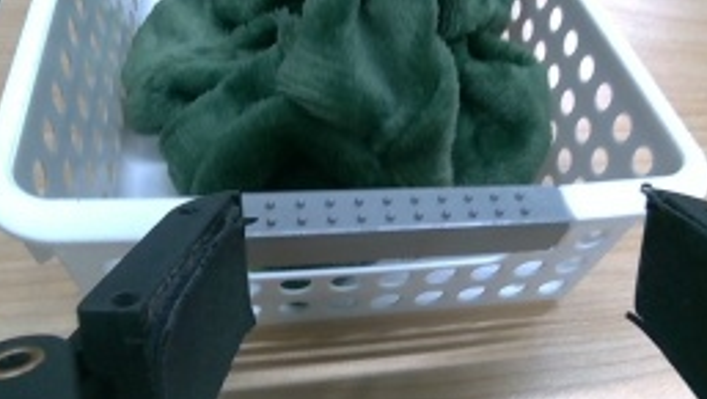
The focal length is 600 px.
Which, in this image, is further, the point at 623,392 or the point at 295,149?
the point at 623,392

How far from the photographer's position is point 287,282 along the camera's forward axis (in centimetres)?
16.7

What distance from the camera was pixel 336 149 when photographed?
158 millimetres

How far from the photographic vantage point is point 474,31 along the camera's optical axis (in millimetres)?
206

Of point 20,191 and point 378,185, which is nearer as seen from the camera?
point 20,191

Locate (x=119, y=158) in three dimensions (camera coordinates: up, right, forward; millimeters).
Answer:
(15, -82, 215)

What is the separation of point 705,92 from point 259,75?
0.789 feet

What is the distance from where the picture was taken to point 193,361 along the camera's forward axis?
0.259 feet

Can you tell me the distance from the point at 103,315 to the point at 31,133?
91 millimetres

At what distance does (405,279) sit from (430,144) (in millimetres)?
43

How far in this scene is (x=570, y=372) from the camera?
19.5 cm

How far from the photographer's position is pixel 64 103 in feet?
0.54

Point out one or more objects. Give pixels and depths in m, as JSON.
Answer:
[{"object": "white perforated basket", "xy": [59, 72], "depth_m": 0.161}, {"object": "crumpled dark green towel", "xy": [342, 45], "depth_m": 0.157}]

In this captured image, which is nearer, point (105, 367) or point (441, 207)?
point (105, 367)

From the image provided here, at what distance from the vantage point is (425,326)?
0.655 ft

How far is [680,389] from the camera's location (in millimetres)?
195

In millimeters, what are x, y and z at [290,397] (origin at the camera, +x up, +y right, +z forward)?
(-59, -19, 180)

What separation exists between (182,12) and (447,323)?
16.0 cm
